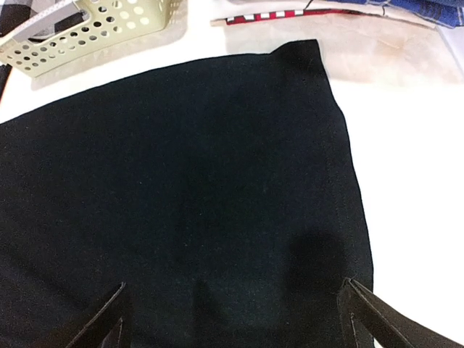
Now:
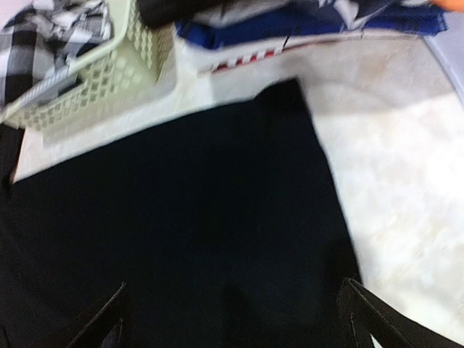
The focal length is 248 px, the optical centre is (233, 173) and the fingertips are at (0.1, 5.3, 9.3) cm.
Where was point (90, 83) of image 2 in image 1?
[93, 17]
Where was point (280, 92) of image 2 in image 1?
[298, 51]
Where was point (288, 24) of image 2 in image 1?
out of view
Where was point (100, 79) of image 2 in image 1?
[105, 14]
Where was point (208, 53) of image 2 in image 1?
[226, 2]
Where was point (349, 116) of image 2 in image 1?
[366, 86]
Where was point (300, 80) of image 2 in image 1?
[319, 44]
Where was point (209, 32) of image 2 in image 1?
out of view
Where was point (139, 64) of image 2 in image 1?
[151, 3]
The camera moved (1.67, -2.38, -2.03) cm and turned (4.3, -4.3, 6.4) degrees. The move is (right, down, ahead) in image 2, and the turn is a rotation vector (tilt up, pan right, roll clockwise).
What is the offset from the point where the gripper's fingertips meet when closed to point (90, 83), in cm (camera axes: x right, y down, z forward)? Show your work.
In image 1: (93, 17)
Lens distortion: too large to triangulate
Depth ≈ 21.2 cm
Right of the camera ≈ -14.6 cm
Down from the camera ≈ -9.2 cm
Offset = (right, down, depth) − fingertips = (-14.6, -9.2, 21.2) − (0.1, 5.3, 9.3) = (-14.7, -14.5, 11.9) cm
Is that point where the fingertips would close? no
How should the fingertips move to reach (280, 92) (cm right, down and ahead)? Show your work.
In image 1: (298, 51)
Lens distortion: too large to triangulate
Depth ≈ 21.7 cm
Right of the camera ≈ 4.4 cm
Down from the camera ≈ -7.4 cm
Offset = (right, down, depth) − fingertips = (4.4, -7.4, 21.7) − (0.1, 5.3, 9.3) = (4.3, -12.7, 12.4) cm
Is that point where the fingertips would close? no
